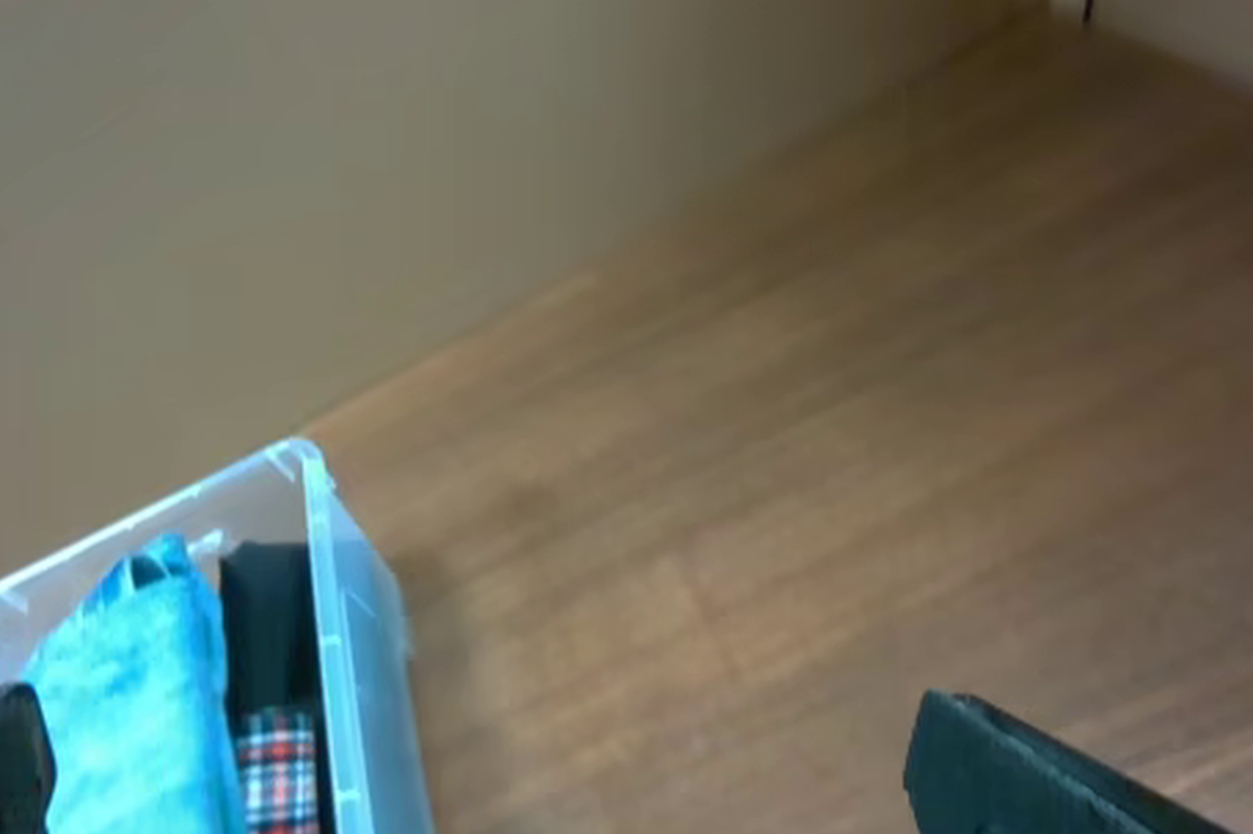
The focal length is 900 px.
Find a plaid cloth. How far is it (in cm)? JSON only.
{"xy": [274, 736], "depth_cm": 43.7}
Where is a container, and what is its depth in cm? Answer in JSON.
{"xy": [268, 502], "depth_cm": 56.3}
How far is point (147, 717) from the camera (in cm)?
43.8
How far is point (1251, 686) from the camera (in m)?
0.39
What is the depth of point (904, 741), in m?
0.43
